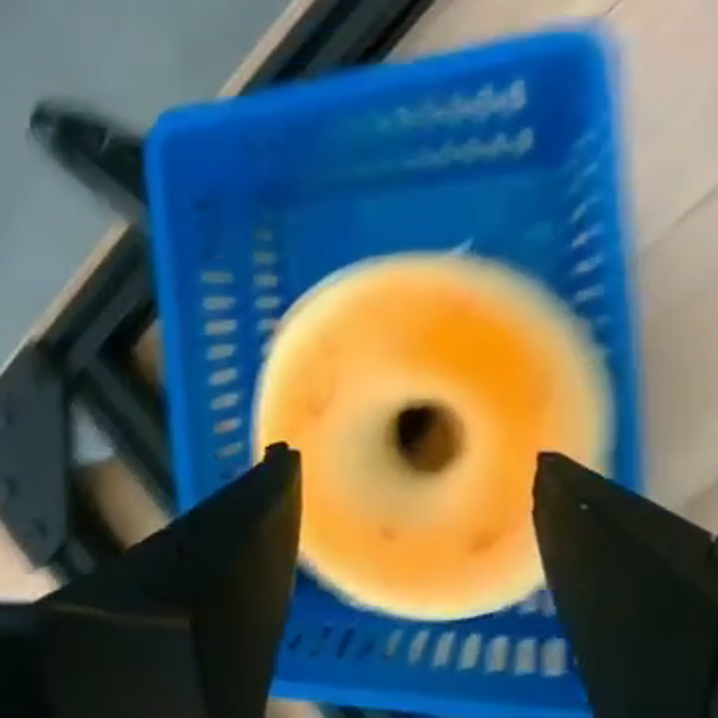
### How wide is the donut at [431, 379] from the gripper's point of view, in centimetres? Roughly is fine. Reply in plain English.
My estimate is 8cm.

### Give me the depth of the donut at [431, 379]. (in centimetres) Roughly is fine. Reply in plain English.
It's 14cm away.

### Work out how far the blue basket at [439, 152] is from the donut at [431, 379]. (in centimetres) Roughly is fine. Reply in plain English.
My estimate is 7cm.

